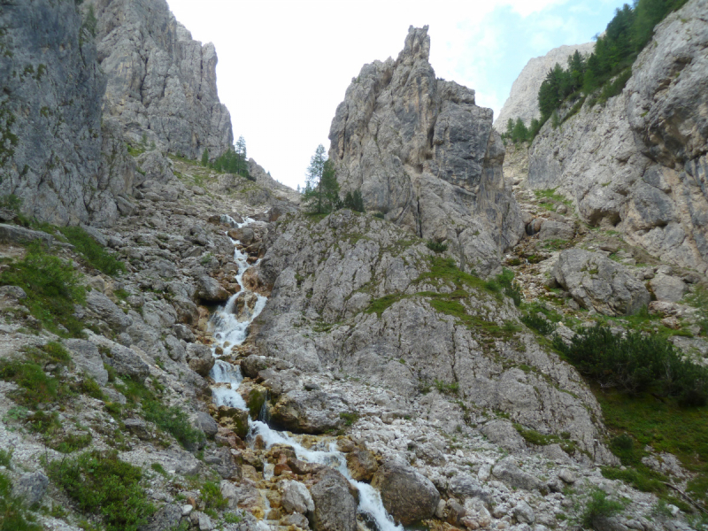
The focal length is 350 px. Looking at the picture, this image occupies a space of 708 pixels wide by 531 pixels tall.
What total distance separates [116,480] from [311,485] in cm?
924

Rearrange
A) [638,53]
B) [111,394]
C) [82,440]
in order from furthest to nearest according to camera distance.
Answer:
[638,53] → [111,394] → [82,440]

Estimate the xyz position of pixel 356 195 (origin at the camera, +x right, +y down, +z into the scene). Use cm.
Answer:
(32, -1026, 5066)

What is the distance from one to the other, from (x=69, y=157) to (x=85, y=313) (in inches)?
948

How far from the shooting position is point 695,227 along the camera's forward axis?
3672 cm

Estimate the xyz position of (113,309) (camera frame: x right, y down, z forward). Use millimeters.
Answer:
(-14364, 2619, 20766)

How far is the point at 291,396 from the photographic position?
23516 millimetres

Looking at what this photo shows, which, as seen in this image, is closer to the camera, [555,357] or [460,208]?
[555,357]

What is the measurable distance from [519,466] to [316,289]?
25611 mm

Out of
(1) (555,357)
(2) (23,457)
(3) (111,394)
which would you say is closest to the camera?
(2) (23,457)

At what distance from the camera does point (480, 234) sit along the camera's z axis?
169 ft

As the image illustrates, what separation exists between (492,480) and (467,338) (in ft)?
39.6

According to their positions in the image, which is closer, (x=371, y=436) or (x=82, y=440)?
(x=82, y=440)

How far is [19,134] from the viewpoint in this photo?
1053 inches

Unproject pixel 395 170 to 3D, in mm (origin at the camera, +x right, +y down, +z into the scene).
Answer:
(6834, -15800, 57688)

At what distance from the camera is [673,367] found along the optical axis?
73.4ft

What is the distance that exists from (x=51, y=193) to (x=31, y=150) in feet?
13.1

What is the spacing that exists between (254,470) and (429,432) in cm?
1092

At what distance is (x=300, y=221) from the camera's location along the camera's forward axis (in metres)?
48.6

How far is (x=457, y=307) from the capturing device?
107 feet

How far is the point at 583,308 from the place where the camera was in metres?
39.2

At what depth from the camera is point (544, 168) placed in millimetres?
70500

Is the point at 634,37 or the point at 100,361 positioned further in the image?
the point at 634,37
